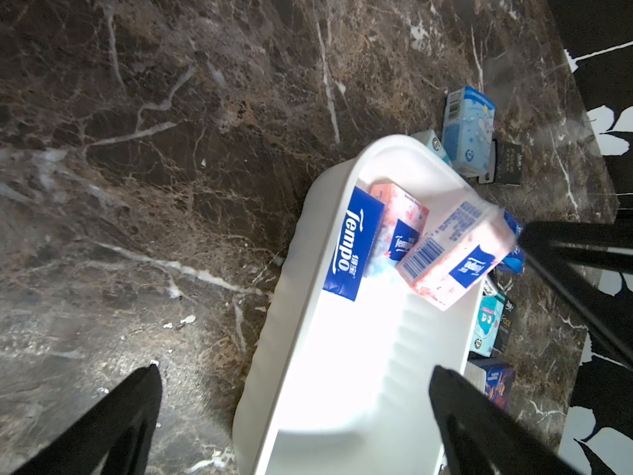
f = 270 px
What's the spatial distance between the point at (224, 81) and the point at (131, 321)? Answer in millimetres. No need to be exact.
~147 millimeters

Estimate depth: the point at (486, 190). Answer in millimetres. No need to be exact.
Looks like 344 millimeters.

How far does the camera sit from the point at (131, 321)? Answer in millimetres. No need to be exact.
Approximately 148 millimeters.

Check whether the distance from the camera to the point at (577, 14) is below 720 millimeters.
yes

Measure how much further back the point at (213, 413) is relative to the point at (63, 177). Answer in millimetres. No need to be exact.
Approximately 53 millimeters.

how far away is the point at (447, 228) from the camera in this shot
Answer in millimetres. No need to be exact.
Approximately 199 millimeters.

